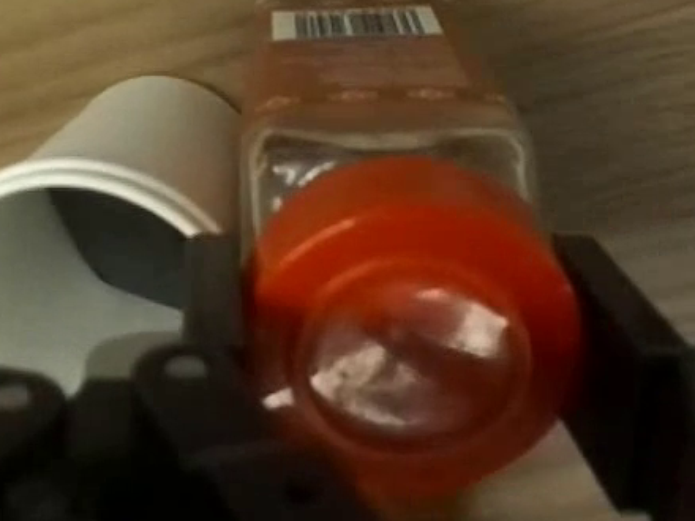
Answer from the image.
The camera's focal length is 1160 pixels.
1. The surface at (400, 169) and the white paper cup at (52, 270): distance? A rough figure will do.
About 11 cm
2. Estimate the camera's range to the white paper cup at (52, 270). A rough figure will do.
About 25 cm
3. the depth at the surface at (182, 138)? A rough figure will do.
About 22 cm
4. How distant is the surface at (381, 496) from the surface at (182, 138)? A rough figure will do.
About 9 cm
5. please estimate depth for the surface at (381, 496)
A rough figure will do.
About 16 cm
